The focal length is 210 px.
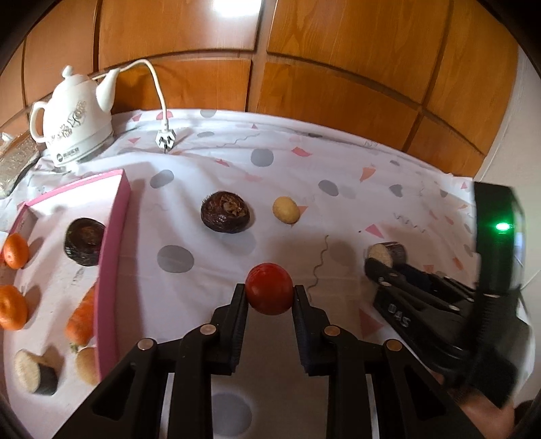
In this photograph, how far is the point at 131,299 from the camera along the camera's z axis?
0.12 m

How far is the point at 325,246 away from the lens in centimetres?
20.1

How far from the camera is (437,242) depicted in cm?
24.6

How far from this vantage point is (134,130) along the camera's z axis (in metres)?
0.32

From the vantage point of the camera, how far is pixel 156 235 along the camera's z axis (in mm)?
167

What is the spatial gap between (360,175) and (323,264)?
182 millimetres

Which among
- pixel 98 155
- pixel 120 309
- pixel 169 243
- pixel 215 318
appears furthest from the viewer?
pixel 98 155

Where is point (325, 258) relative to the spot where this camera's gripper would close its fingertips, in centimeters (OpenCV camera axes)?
(5.4, -1.3, 6.0)

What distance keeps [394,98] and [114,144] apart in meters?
0.58

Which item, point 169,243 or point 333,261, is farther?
point 333,261

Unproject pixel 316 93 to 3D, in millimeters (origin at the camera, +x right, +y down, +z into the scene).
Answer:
(95, -284, 335)

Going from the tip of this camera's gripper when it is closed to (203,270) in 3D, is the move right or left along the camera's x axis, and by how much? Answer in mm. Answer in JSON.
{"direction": "left", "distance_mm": 51}

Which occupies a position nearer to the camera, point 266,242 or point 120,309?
point 120,309

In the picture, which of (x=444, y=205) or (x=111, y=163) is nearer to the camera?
(x=111, y=163)

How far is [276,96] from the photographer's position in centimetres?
34.5

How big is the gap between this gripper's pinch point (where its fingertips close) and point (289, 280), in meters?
0.02

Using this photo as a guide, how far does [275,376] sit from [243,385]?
2.1 cm

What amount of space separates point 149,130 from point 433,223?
560mm

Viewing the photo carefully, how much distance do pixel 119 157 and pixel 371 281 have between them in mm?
352

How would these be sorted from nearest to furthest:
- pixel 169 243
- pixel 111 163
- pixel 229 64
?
pixel 169 243 < pixel 111 163 < pixel 229 64

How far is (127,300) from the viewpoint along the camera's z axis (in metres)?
0.12

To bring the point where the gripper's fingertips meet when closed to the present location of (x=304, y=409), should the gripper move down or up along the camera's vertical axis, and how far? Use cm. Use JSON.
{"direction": "down", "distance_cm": 7.7}

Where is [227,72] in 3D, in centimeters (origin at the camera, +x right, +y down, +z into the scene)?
(-7.8, -31.2, 30.2)

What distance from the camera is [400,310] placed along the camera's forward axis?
0.10m

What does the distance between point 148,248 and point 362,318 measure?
7.50 inches

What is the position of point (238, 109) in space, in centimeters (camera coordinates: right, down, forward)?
(-6.1, -25.6, 36.4)

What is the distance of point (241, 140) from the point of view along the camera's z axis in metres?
0.32
